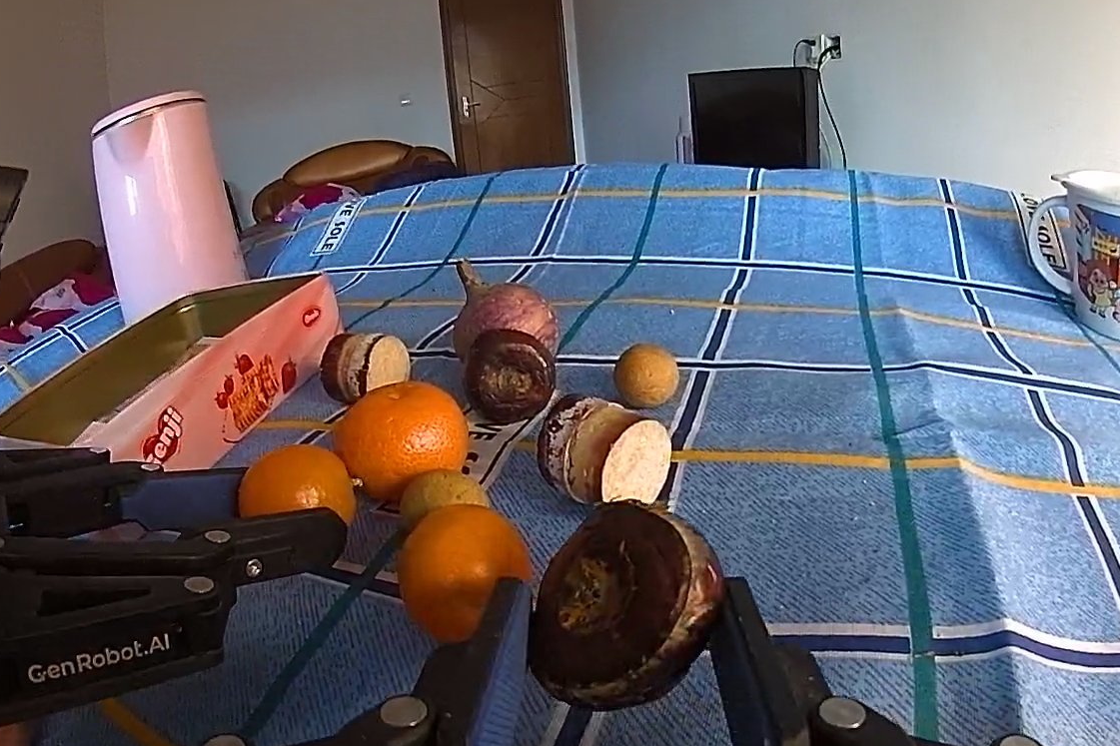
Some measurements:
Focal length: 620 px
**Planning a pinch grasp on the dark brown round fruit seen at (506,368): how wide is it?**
37mm

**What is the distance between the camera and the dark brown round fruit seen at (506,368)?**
238mm

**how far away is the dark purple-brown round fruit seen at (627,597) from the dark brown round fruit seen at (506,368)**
150mm

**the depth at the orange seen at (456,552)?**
140mm

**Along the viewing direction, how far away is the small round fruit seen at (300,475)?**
170mm

